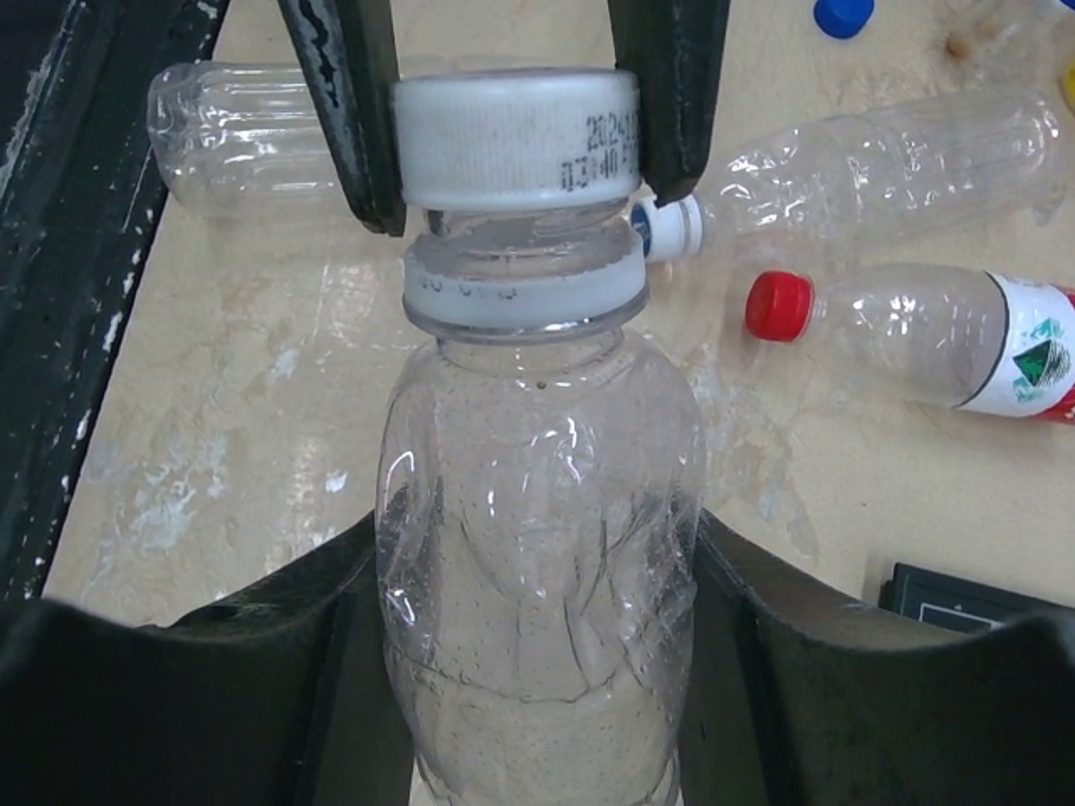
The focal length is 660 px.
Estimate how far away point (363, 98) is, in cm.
6.8
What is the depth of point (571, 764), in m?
0.090
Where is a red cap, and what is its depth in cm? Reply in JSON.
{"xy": [781, 294], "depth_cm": 29.3}
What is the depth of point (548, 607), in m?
0.086
